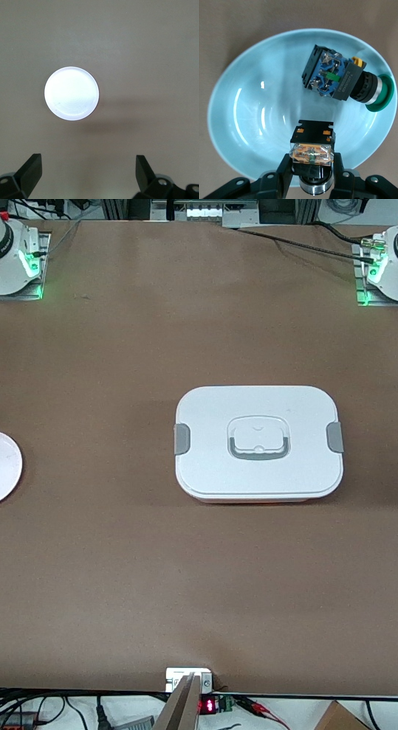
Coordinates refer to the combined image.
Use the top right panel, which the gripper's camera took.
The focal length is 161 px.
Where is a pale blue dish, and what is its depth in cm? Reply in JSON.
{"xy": [242, 108], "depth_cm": 15.1}
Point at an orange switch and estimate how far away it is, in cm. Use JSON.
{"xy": [312, 153], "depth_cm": 13.2}
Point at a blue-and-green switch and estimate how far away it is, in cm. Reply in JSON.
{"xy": [344, 80], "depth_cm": 12.9}
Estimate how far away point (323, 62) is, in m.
0.12
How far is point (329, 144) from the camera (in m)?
0.13
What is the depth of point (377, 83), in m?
0.14
